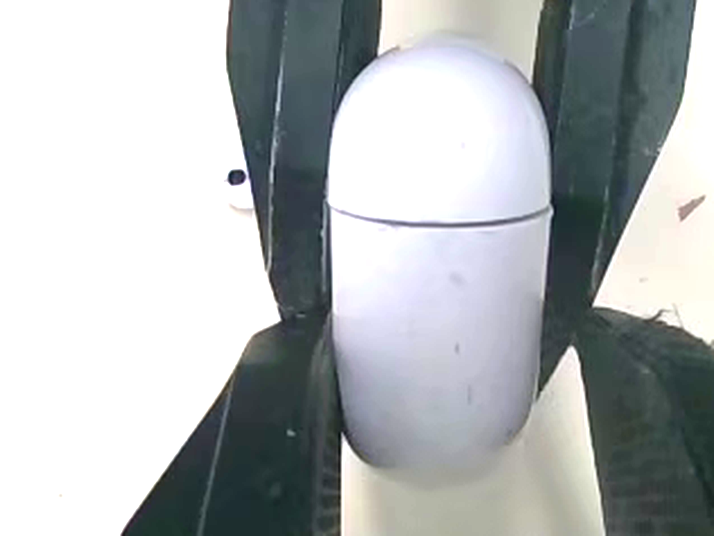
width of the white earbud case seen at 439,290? 21 mm
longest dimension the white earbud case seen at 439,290 43 mm
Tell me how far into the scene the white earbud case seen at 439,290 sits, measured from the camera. 82 mm
